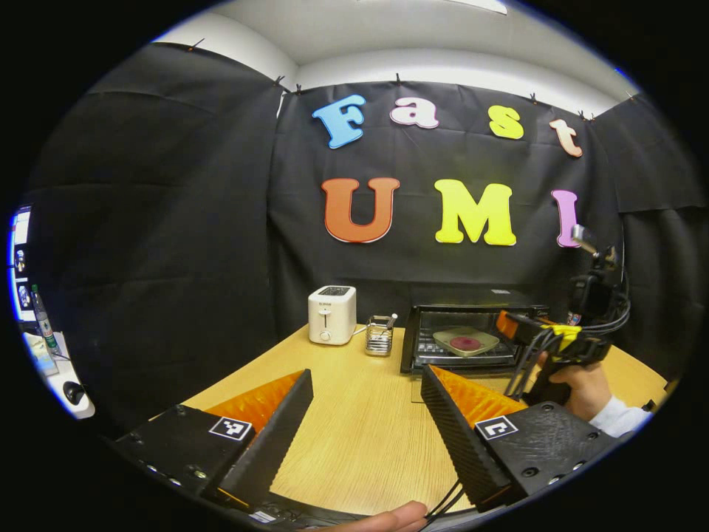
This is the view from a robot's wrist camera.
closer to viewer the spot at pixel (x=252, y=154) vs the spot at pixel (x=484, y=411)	the spot at pixel (x=484, y=411)
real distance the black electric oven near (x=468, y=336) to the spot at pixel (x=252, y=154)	102 centimeters
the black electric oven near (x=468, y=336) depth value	51 centimeters
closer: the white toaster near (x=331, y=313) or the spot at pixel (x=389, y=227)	the white toaster near (x=331, y=313)
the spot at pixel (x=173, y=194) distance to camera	54 centimeters
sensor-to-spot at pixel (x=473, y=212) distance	79 centimeters
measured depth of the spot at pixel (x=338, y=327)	61 centimeters
